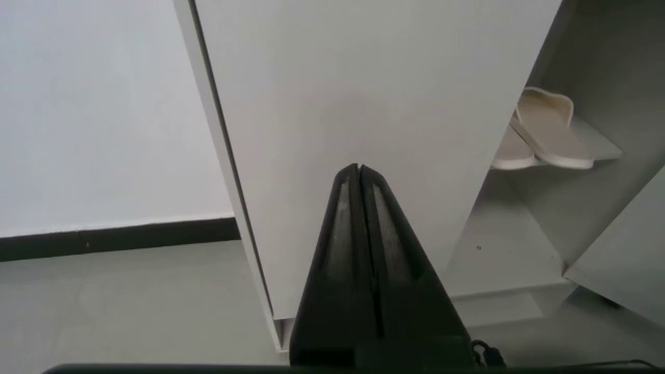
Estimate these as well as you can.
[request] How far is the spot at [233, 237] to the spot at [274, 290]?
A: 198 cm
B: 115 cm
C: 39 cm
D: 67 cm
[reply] C: 39 cm
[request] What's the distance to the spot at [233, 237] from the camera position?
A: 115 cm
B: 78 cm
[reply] B: 78 cm
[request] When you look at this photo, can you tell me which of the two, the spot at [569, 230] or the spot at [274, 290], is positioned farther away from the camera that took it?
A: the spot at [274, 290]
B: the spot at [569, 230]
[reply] B: the spot at [569, 230]
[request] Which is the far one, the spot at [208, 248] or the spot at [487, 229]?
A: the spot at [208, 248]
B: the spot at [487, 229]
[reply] A: the spot at [208, 248]
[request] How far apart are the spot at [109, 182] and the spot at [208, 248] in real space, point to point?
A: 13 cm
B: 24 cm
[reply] B: 24 cm
